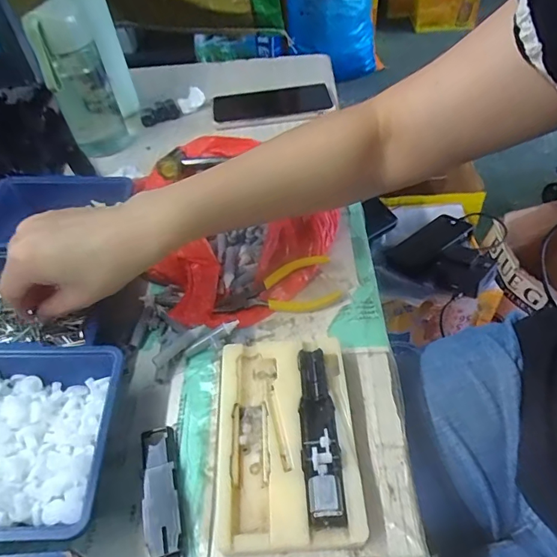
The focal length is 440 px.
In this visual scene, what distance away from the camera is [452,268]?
2.378 ft

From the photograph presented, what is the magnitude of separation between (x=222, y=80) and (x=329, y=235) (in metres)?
0.430

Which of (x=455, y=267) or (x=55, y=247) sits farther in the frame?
(x=455, y=267)

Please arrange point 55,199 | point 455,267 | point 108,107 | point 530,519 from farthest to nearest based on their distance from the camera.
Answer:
point 455,267 > point 108,107 > point 55,199 > point 530,519

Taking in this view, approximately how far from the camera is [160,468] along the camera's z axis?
0.940 ft

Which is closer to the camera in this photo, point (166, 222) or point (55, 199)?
point (166, 222)

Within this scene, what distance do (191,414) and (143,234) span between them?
135 millimetres

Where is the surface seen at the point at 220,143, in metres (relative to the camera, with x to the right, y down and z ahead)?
(-0.068, -0.156, 0.519)

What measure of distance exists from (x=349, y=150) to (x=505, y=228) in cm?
60.9

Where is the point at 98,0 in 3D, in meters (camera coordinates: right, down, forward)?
(-0.216, -0.335, 0.543)

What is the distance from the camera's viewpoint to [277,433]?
0.291 metres

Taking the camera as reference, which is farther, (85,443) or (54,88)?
(54,88)

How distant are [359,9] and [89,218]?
198.8 cm

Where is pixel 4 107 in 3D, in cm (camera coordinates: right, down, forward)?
(-37.4, -23.4, 61.3)

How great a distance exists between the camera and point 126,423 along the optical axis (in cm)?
32.1

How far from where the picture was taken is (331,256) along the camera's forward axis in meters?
0.427

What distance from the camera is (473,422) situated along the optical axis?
13.72 inches

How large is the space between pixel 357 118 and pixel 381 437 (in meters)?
0.238

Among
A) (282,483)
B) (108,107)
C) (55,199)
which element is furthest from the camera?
(108,107)

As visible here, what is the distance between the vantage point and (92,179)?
45.2cm

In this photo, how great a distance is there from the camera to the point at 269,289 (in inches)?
15.30

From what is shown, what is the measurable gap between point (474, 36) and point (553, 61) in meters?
0.065

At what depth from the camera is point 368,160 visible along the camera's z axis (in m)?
0.344
